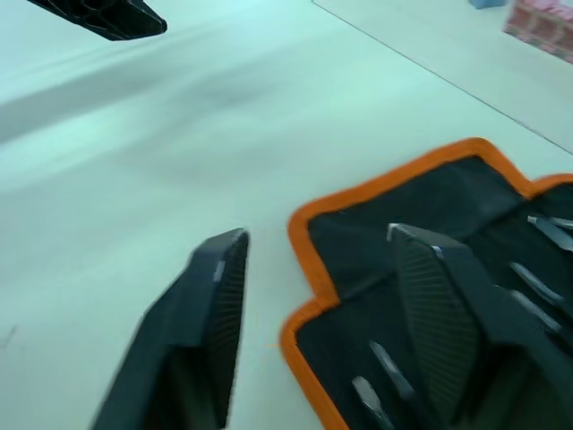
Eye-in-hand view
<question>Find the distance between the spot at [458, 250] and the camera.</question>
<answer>7.1 cm</answer>
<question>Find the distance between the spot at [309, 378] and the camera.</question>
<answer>15.5 cm</answer>
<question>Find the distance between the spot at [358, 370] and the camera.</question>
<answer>15.4 cm</answer>
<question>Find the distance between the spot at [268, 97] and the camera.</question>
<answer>29.4 cm</answer>
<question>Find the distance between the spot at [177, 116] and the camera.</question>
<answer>28.6 cm</answer>
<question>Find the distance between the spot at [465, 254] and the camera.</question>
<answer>7.0 cm</answer>
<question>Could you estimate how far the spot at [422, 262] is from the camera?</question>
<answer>7.7 cm</answer>
